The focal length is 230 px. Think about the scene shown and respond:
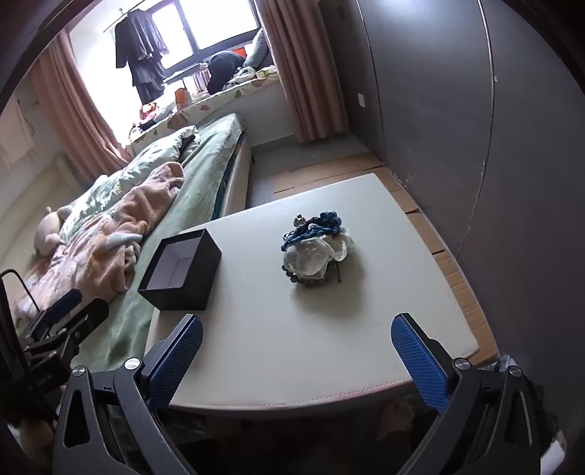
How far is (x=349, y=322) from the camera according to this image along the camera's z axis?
236 mm

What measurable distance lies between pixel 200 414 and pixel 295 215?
346 millimetres

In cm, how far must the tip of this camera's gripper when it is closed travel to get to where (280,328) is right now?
13.9

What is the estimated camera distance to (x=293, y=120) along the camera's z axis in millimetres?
1456

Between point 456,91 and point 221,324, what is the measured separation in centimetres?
77.1

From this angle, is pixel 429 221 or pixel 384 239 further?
pixel 429 221

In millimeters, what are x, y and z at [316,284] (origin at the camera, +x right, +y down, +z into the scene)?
(26, 41, 285)

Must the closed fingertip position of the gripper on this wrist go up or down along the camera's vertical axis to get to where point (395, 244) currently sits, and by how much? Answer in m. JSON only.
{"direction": "up", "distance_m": 0.046}

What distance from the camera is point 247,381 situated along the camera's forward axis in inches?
8.58

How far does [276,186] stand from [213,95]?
0.96 m

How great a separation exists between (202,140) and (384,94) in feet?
3.20

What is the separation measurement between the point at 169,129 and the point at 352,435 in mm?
2156

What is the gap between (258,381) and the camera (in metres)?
0.21

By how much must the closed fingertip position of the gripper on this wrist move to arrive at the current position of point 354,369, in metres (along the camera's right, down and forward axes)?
(0.058, 0.081, 0.070)

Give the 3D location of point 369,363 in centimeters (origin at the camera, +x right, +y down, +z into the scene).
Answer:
(7.3, 11.2, 19.8)

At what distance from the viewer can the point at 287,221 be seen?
0.38 metres

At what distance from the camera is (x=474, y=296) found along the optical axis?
577 mm

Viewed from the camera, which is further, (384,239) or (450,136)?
(450,136)

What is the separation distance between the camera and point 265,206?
433 millimetres

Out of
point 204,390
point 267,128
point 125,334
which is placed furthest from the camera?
point 267,128

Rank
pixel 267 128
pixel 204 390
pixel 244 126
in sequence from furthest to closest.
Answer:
pixel 267 128
pixel 244 126
pixel 204 390

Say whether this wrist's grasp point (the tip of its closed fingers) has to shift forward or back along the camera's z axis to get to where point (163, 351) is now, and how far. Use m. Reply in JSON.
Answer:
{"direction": "back", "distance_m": 0.057}

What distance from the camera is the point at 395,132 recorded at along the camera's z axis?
2.901 ft

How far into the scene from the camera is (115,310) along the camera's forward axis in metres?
0.35

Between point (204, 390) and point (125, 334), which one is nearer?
point (204, 390)

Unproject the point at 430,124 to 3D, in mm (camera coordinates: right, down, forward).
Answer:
(466, -443, 589)

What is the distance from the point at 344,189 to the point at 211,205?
1.539ft
